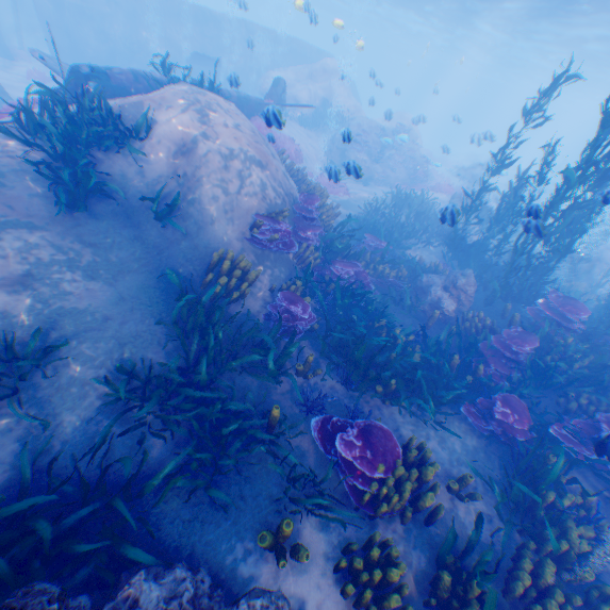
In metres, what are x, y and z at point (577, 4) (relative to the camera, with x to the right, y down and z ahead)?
(17.17, -18.88, 21.41)

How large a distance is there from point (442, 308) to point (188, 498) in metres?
8.16

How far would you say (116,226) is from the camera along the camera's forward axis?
293 inches

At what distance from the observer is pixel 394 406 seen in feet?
23.7

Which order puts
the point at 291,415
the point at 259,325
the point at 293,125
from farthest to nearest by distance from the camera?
the point at 293,125
the point at 259,325
the point at 291,415

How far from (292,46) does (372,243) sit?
28.8 metres

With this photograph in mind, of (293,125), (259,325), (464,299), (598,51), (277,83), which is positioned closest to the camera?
(259,325)

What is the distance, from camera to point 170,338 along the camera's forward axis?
6.54m

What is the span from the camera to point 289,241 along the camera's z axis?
9051 millimetres

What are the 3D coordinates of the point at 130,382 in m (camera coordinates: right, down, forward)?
(-2.92, 1.31, 5.74)

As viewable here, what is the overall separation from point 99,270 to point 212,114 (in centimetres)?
520

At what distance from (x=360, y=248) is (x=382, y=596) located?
9901mm

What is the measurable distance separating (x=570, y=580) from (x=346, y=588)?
3703 millimetres

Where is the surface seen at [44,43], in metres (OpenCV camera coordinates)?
(-20.89, -20.98, 28.02)

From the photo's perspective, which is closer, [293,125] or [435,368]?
[435,368]

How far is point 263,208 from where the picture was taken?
9.13 metres

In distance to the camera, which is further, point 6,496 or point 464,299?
point 464,299

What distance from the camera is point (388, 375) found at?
7023 mm

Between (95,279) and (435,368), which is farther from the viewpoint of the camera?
(435,368)

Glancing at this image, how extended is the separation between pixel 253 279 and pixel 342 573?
5.48 metres

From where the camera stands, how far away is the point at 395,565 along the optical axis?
4.34m

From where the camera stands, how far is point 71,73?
10.00 m

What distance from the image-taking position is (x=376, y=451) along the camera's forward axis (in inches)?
210
